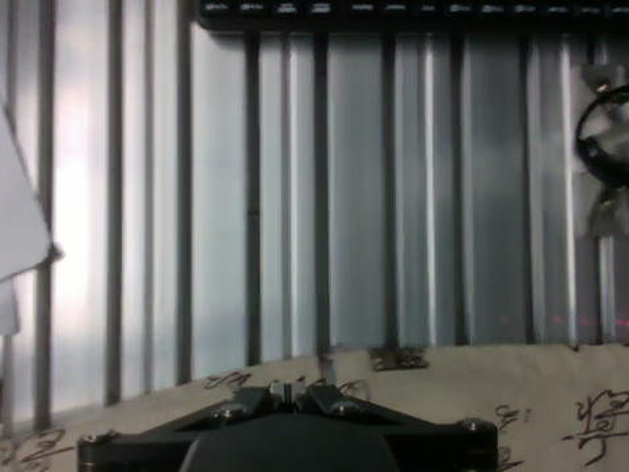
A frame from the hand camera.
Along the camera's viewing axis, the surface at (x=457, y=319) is 34.5 cm out.
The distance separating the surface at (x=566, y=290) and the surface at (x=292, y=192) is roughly 16.9 cm.
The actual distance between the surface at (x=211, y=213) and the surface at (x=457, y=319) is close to 15.5 cm.
